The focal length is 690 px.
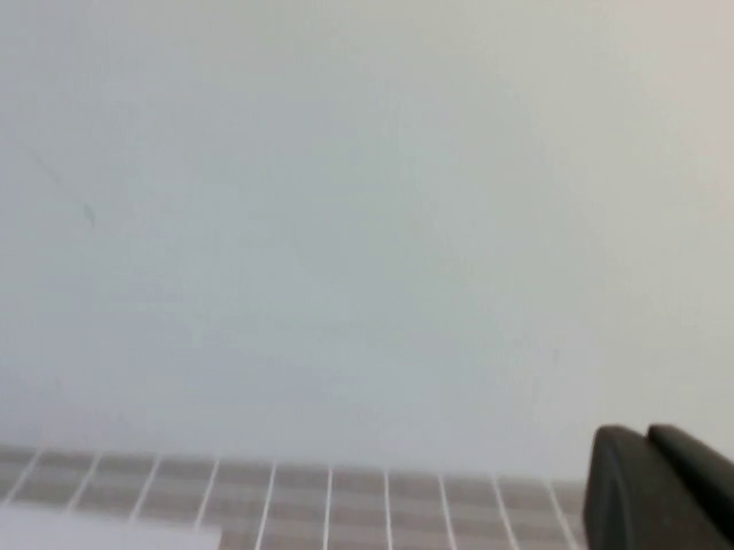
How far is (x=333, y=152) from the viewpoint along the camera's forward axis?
52.3 cm

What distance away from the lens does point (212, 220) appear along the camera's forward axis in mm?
539

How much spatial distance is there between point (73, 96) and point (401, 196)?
24.9 centimetres

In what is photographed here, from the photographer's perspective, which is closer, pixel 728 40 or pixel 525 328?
pixel 728 40

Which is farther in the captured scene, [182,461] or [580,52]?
[182,461]

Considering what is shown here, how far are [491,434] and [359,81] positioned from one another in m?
0.32

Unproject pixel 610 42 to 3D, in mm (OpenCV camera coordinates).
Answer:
(175, -176, 499)

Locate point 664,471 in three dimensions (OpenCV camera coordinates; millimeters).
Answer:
(41, 25, 97)

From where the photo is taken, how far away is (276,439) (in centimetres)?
60.1

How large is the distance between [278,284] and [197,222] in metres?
0.08

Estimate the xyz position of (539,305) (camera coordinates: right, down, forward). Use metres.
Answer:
(0.143, 0.013, 0.571)

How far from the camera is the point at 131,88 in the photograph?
1.660 ft

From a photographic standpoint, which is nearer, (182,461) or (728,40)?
(728,40)

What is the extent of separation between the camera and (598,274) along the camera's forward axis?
22.19 inches

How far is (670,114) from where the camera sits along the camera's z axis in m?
0.52

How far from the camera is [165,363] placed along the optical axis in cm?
57.5

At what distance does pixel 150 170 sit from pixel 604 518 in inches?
18.83

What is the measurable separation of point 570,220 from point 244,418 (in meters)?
0.31

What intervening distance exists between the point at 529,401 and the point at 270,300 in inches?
9.38

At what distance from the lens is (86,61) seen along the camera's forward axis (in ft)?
1.64

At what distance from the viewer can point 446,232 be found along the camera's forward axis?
1.795 feet
